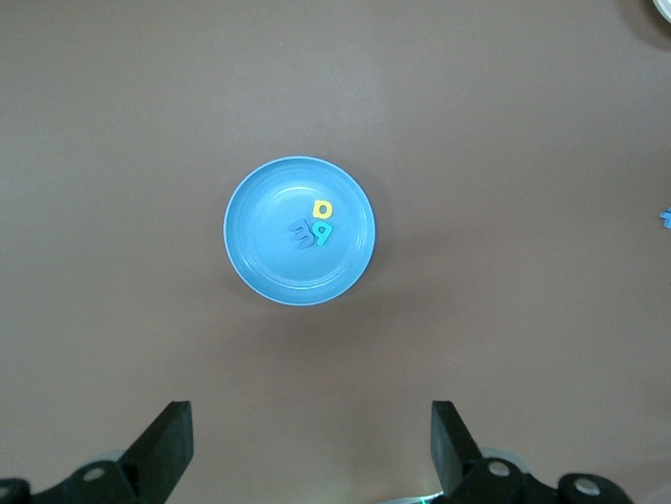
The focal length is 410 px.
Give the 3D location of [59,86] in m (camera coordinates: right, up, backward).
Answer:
(-0.350, 0.213, -0.504)

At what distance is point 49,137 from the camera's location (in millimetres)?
516

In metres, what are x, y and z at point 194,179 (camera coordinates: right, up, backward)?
(-0.190, 0.102, -0.534)

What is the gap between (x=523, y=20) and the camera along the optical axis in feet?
1.670

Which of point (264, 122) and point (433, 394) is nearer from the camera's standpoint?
point (264, 122)

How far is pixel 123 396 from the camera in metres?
0.592

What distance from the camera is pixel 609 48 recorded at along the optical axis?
520 mm

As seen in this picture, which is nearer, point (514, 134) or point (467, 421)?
point (514, 134)

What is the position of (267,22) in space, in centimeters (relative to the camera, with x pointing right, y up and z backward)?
(-8.8, 28.9, -49.8)

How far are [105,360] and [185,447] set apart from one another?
52.6 cm

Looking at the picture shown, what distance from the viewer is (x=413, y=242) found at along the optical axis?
1.846 ft

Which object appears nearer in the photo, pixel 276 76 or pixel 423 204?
pixel 276 76

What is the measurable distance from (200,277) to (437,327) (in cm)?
34.3

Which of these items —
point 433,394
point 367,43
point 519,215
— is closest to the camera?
point 367,43

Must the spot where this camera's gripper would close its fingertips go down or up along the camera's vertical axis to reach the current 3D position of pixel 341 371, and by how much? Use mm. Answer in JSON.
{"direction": "down", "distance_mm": 106}

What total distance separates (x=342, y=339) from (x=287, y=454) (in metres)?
0.205

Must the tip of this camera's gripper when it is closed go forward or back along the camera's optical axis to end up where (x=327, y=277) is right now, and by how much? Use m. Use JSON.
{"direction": "forward", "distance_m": 0.392}

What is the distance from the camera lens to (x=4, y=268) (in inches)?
21.53

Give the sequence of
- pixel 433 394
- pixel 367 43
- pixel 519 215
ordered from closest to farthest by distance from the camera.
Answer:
1. pixel 367 43
2. pixel 519 215
3. pixel 433 394

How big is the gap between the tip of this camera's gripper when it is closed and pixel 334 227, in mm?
396

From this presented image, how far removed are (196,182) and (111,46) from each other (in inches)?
7.47

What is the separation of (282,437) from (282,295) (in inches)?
9.09

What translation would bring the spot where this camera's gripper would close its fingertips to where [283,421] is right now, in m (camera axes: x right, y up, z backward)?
(-0.073, -0.186, -0.445)

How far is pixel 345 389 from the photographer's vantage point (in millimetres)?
602

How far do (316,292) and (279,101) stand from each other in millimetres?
254

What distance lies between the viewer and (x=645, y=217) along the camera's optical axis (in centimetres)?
56.8

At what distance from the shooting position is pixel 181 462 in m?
0.141
